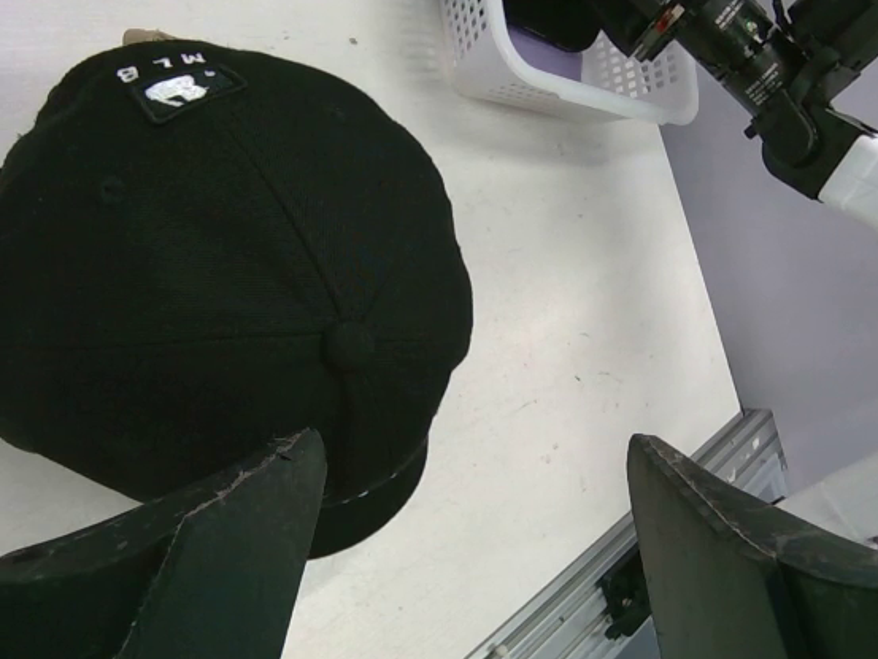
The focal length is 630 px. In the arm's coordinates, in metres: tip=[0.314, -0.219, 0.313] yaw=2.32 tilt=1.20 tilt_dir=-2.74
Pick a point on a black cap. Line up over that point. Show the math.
Black cap: at (234, 275)
Where the gripper would land: (159, 473)
Error right in the picture ≈ -0.038 m (measured in the arm's xy plane; from this camera angle, the point appears right of the landing spot)
Error up in the picture ≈ 0.052 m
Picture right, in the arm's axes = (cos(yaw), sin(yaw)) = (cos(2.32), sin(2.32)) = (-0.681, 0.732)
Picture up, in the arm's axes = (-sin(yaw), cos(yaw)) = (-0.732, -0.681)
Move = error right * picture right + error up * picture up = -0.038 * (-0.681, 0.732) + 0.052 * (-0.732, -0.681) = (-0.012, -0.063) m
New position = tip + move = (0.314, -0.219) + (-0.012, -0.063) = (0.302, -0.282) m
Length of the move = sqrt((-0.012)^2 + (-0.063)^2) = 0.064 m
Already lined up (within 0.02 m)? 0.064 >= 0.02, so no
